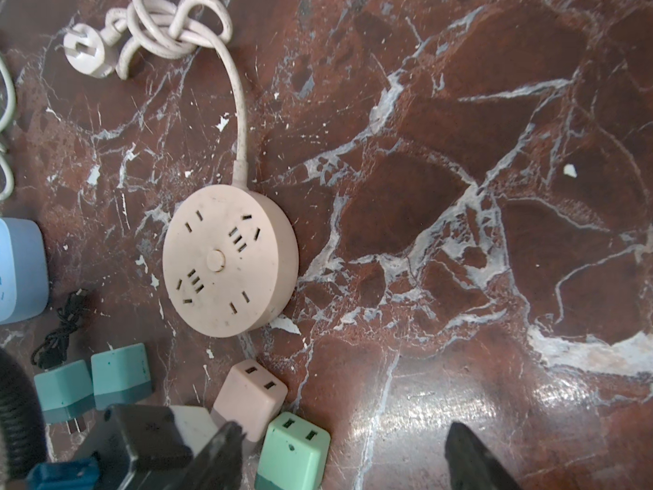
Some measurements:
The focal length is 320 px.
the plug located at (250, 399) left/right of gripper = left
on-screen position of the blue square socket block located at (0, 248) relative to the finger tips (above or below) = above
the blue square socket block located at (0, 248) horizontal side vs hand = left
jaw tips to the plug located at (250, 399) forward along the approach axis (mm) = 92
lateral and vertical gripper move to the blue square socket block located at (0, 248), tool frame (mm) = left 332; down 47
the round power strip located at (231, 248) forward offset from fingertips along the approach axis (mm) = 137
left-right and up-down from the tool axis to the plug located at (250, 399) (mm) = left 60; down 93
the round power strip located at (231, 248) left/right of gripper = left
